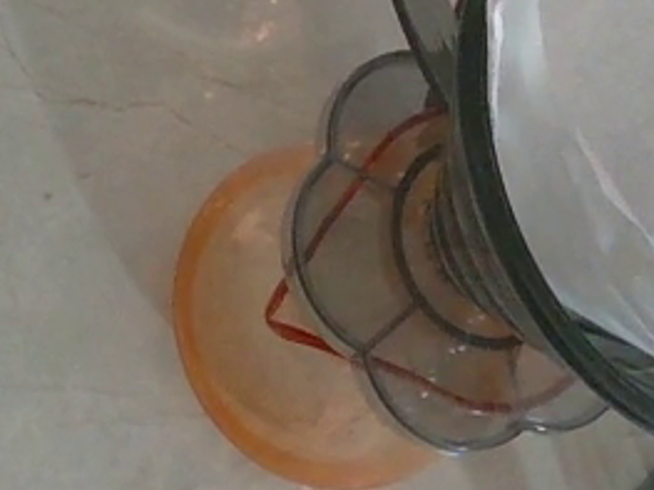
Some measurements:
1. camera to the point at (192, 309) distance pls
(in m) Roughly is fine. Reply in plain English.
Estimated at 0.28m.
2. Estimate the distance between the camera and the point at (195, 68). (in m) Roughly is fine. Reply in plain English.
Somewhere near 0.30m.
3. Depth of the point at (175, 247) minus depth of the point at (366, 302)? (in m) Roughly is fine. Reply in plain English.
Something like 0.08m.
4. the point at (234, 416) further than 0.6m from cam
no
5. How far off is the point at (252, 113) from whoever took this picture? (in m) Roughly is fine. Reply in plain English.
0.31m or so.
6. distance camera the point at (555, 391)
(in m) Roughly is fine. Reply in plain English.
It's about 0.22m away.
